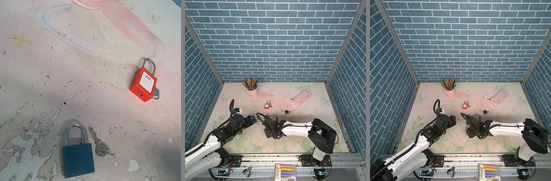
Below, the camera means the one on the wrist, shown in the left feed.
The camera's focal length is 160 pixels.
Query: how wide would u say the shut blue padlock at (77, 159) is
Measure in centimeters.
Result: 3.8 centimeters
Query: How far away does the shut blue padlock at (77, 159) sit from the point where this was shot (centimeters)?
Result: 19.4 centimeters
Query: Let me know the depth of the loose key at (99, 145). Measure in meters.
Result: 0.226 meters
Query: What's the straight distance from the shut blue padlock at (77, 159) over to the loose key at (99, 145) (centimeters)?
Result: 4.1 centimeters
